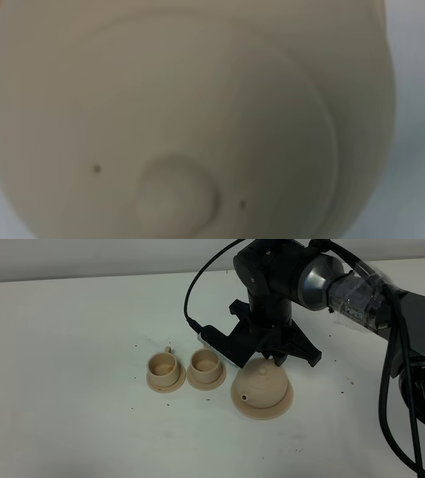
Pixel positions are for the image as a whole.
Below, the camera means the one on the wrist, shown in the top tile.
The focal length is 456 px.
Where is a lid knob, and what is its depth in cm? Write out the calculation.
Position in the image: (175, 198)
Endpoints: (136, 204), (217, 204)
Apparent size = 217 - 136 = 81 px
Real size: about 1.8 cm
Distance from the camera = focal length * real size / apparent size = 456 * 1.8 / 81 = 10.1 cm
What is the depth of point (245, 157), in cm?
9.7
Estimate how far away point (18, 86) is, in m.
0.097
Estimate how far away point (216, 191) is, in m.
0.098
